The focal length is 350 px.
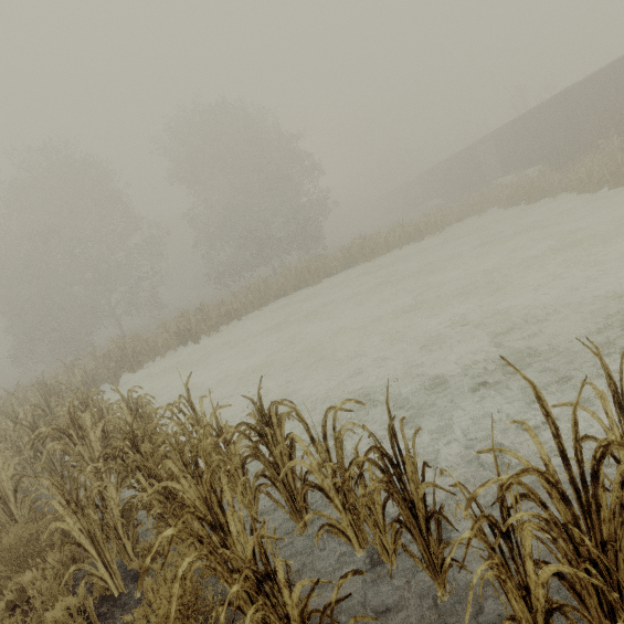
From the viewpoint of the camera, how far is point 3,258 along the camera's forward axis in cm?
3157

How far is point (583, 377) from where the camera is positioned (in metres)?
4.80

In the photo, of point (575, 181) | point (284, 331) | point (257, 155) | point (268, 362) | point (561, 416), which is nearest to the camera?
point (561, 416)

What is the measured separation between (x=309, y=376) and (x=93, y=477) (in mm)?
4788

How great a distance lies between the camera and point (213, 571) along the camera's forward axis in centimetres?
242

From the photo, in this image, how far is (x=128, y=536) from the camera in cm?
493

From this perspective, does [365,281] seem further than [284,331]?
Yes

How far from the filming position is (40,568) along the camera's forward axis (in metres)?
4.90

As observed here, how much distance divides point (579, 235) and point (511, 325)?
25.5 feet

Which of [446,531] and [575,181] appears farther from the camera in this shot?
[575,181]

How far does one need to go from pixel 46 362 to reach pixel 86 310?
545 centimetres

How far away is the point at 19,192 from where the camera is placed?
28815 millimetres

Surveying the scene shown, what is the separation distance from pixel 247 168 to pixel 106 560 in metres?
31.1

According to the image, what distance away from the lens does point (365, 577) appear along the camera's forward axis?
3306 mm

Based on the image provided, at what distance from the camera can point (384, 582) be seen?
125 inches

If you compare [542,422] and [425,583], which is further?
[542,422]

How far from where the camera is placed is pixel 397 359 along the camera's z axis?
798 cm

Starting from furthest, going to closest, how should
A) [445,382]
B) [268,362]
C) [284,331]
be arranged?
1. [284,331]
2. [268,362]
3. [445,382]

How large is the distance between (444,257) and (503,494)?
1780cm

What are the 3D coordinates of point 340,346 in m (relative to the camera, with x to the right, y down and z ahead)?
(0.89, 1.01, 10.58)

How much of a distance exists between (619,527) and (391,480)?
1304 millimetres
